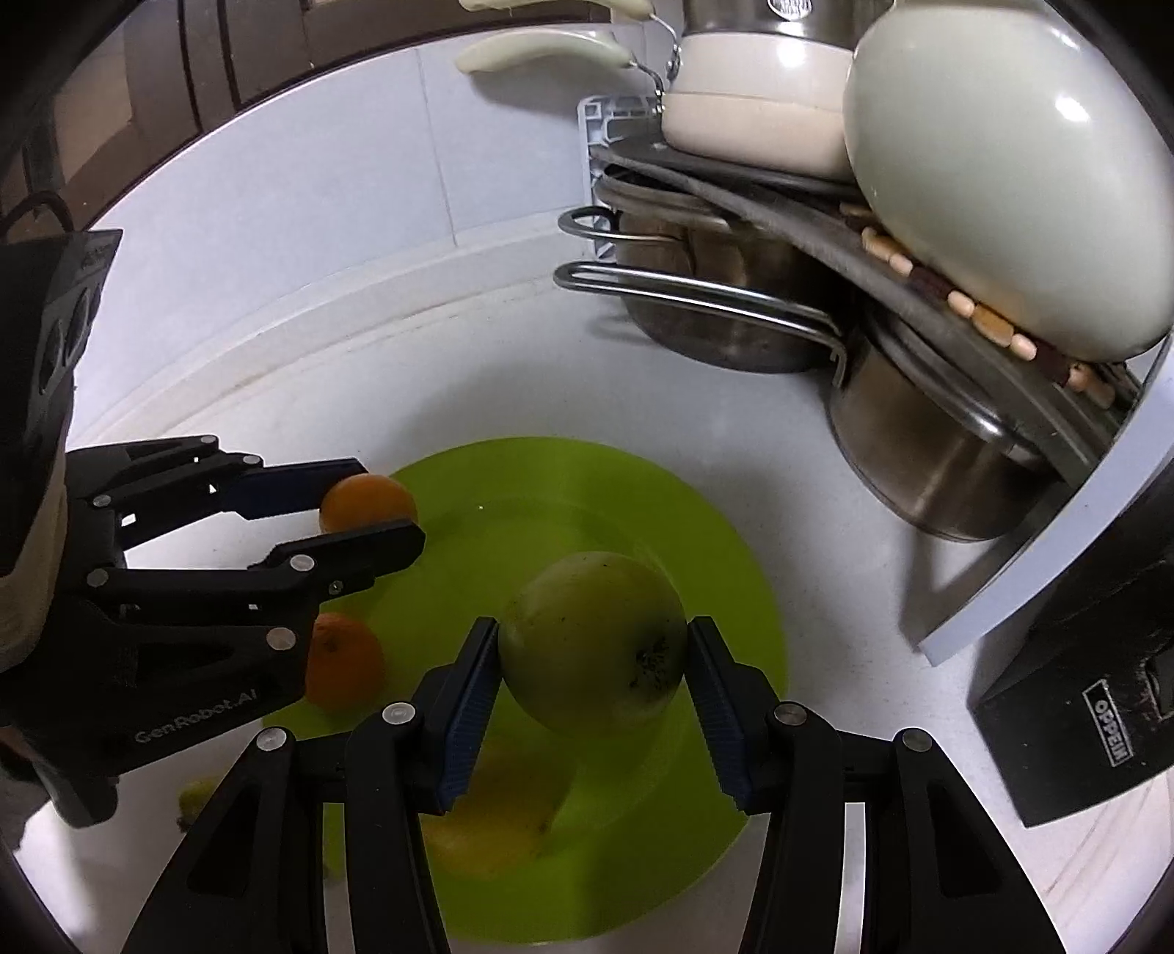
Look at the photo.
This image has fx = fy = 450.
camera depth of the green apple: 3.7 in
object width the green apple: 1.8 in
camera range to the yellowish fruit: 4.0 in
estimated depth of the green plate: 7.3 in
